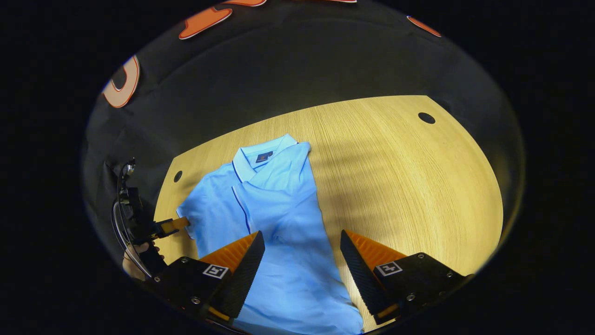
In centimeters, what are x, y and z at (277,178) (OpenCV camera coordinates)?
(-4.1, 1.7, 29.0)

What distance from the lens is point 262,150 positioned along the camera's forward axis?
35.7cm

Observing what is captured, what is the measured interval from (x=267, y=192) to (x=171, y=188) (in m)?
0.43

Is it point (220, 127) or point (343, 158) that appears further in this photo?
point (220, 127)

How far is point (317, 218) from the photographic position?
22.5cm

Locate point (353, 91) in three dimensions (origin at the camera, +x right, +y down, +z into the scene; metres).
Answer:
(0.163, -0.266, 0.357)

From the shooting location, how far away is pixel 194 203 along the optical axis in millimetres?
319

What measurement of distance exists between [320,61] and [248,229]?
43.1 cm

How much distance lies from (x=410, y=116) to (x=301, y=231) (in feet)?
1.39

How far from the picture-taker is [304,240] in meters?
0.21

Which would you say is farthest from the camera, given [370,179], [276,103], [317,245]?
[276,103]

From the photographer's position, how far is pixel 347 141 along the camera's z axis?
0.31 m

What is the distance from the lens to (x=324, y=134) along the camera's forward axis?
33.8 cm

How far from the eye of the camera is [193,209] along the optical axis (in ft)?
1.01

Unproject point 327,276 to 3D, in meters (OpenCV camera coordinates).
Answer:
(0.043, 0.173, 0.162)

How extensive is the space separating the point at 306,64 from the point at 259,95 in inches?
5.97

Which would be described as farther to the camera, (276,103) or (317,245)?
(276,103)

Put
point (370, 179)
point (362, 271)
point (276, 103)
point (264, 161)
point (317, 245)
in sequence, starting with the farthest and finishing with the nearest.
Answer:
1. point (276, 103)
2. point (264, 161)
3. point (370, 179)
4. point (317, 245)
5. point (362, 271)

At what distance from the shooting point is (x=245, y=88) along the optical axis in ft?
1.00

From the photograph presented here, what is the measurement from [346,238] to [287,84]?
383 millimetres

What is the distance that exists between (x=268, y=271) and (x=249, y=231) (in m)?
0.09

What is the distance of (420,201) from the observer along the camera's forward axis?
0.18 meters

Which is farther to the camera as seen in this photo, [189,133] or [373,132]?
[189,133]
